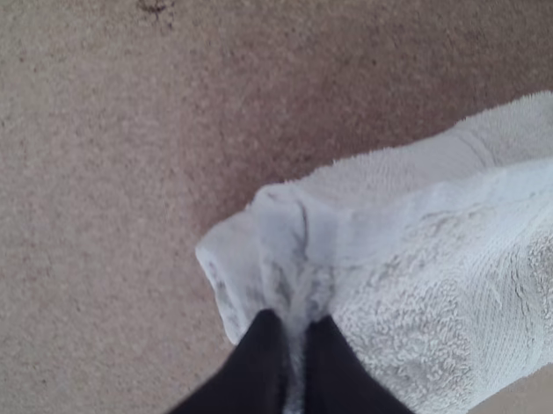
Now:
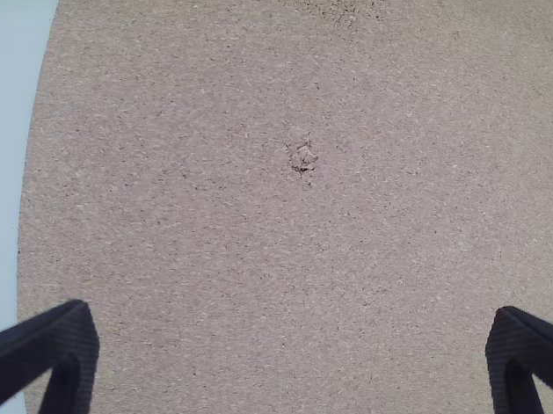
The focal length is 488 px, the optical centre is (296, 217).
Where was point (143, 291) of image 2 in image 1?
[3, 213]
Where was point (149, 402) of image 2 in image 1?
[43, 347]
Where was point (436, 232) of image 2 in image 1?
[377, 68]
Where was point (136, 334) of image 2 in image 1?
[8, 266]
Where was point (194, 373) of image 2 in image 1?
[78, 305]
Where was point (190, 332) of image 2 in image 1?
[60, 254]
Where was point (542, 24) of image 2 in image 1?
out of view
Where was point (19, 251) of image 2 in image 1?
out of view
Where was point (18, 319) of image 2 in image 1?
out of view
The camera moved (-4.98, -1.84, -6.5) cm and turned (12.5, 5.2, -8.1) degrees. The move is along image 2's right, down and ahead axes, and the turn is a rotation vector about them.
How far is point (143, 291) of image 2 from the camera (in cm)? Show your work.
Match in image 1: (3, 213)
Lens distortion: too large to triangulate
Depth by eye: about 19.1 cm
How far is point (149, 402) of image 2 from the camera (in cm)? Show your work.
Match in image 1: (43, 347)
Lens distortion: too large to triangulate
Depth by eye: about 19.5 cm
